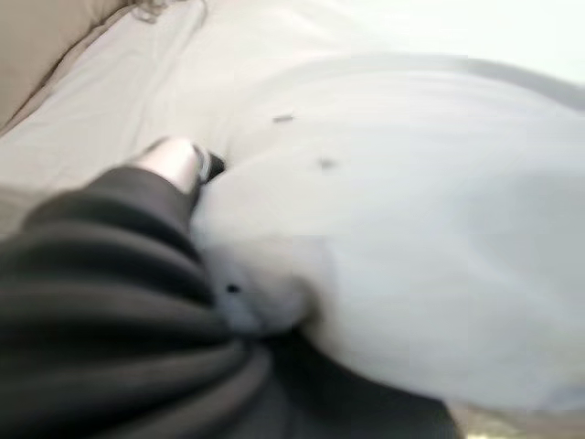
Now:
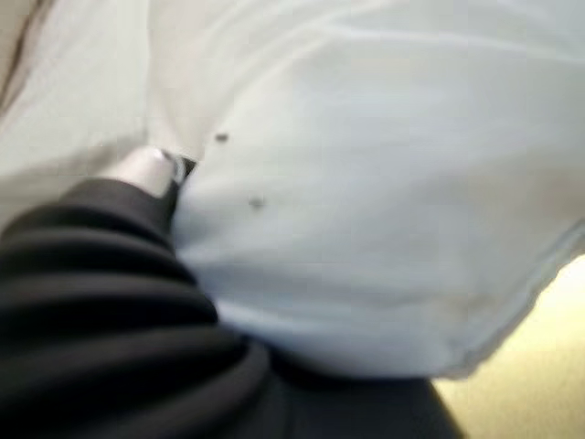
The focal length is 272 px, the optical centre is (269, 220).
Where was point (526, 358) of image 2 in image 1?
out of view
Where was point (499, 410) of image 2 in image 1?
out of view
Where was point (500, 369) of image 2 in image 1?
out of view
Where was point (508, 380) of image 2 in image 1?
out of view
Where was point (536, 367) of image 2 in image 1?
out of view
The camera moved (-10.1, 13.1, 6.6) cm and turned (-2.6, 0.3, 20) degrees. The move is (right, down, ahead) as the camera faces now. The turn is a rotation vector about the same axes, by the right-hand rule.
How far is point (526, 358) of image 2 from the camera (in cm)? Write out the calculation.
In image 1: out of view, so can't triangulate
Estimated depth ≈ 42.9 cm
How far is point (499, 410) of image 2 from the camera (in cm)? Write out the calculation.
In image 1: out of view, so can't triangulate
Estimated depth ≈ 40.8 cm
